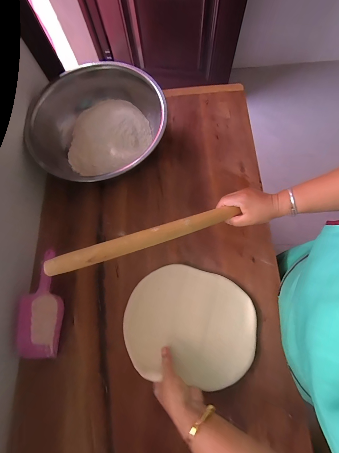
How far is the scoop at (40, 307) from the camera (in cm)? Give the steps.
Opposite edges: (42, 267), (30, 359)
Real size ~ 20.8 cm
Size in pixels = sqrt((42 - 30)**2 + (359 - 267)**2) = 93 px
Focal length ~ 210 px
Depth = focal length * real size / size in pixels = 210 * 20.8 / 93 = 47.0 cm
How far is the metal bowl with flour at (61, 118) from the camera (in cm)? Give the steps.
Opposite edges: (25, 121), (167, 121)
Real size ~ 37.6 cm
Size in pixels = 167 - 25 = 142 px
Depth = focal length * real size / size in pixels = 210 * 37.6 / 142 = 55.6 cm
